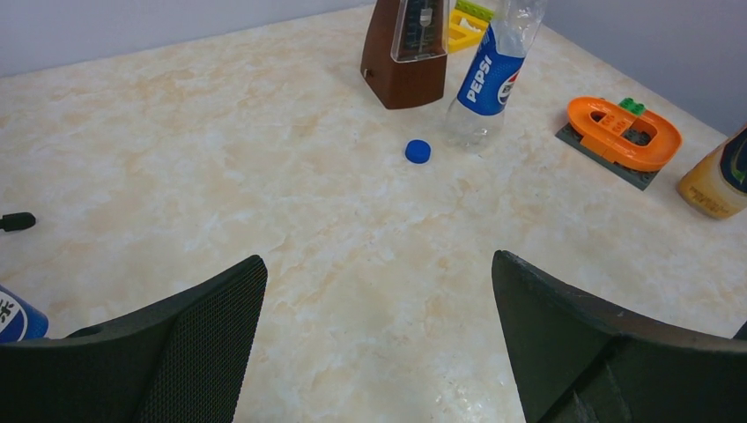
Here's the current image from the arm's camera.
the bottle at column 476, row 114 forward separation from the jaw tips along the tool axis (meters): 0.278
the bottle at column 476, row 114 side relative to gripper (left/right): right
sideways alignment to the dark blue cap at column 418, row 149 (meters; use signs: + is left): -0.046
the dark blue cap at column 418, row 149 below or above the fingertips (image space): above
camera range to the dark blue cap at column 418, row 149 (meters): 0.456
